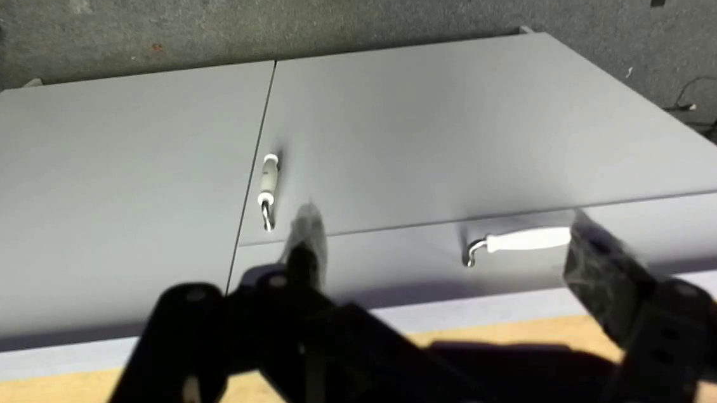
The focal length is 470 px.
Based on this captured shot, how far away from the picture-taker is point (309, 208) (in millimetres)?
500

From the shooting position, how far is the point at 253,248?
457mm

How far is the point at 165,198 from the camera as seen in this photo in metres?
0.53

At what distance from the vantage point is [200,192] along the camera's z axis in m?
0.54

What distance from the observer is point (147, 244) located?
0.47 metres

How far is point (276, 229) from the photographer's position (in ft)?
1.56

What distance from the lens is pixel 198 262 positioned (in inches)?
17.49

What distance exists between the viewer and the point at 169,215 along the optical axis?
0.51 metres

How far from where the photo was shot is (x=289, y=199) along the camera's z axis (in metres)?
0.52
